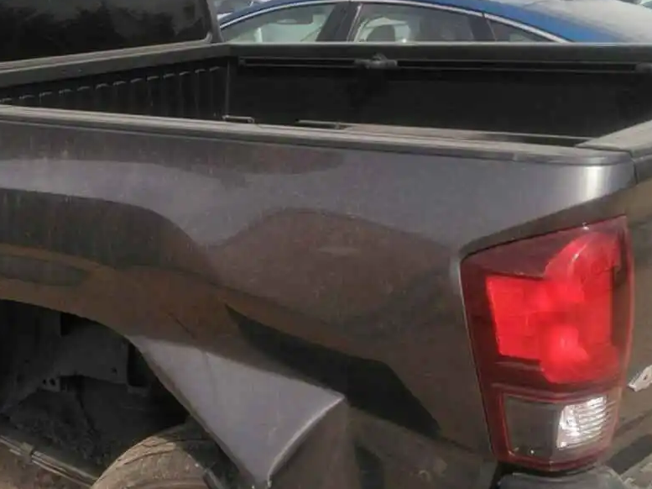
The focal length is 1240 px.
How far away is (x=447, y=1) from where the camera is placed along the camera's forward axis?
6.66m

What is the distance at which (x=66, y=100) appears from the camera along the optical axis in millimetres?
3986

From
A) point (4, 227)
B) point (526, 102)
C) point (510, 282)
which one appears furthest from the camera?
point (526, 102)

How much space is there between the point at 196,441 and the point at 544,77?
203 centimetres

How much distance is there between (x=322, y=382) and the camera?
2462 millimetres

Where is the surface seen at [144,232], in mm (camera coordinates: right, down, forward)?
(-387, -26, 2641)

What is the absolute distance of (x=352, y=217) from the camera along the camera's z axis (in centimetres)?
237

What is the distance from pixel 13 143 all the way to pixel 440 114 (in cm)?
207

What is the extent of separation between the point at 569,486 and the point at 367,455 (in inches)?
14.6

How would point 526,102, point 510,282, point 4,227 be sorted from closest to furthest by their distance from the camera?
point 510,282
point 4,227
point 526,102

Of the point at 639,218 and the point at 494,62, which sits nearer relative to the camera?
the point at 639,218

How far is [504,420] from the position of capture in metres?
2.30

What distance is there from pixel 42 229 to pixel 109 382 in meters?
0.67

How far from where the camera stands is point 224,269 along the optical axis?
8.29ft

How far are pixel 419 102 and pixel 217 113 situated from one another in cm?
79

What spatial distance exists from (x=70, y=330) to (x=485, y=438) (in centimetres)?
132

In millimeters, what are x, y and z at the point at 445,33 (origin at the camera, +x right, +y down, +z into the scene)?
(608, -1092, 6629)

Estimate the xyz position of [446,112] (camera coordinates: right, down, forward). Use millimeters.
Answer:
(424, -472, 4574)

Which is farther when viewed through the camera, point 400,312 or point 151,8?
point 151,8

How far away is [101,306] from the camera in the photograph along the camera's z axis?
9.14 ft

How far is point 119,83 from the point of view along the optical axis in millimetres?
4224

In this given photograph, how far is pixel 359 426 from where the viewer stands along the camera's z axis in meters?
2.43

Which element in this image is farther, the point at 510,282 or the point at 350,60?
the point at 350,60
